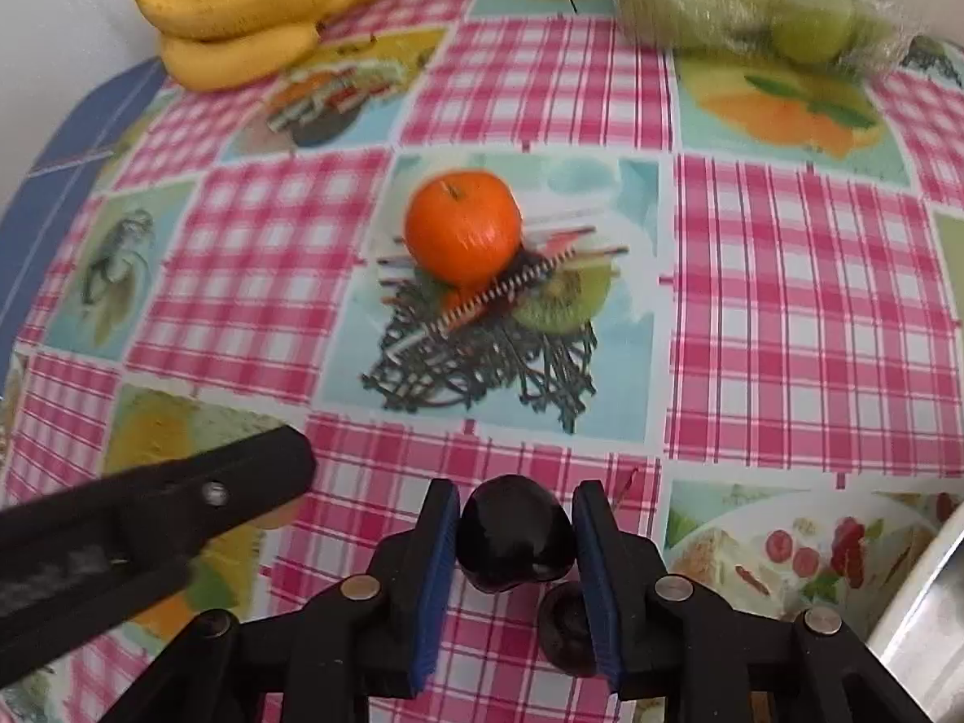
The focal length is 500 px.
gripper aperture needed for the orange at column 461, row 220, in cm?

About 3.9 centimetres.

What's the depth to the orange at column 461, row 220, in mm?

I'd say 154 millimetres.

